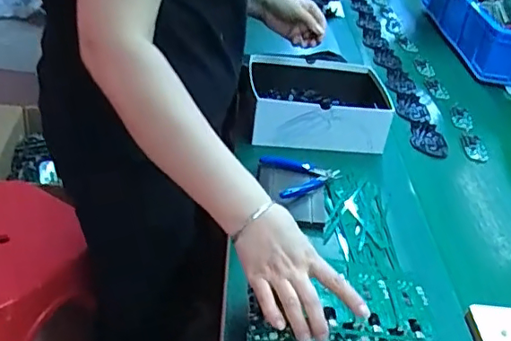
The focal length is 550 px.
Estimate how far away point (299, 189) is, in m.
0.855
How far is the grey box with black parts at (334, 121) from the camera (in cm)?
105.3
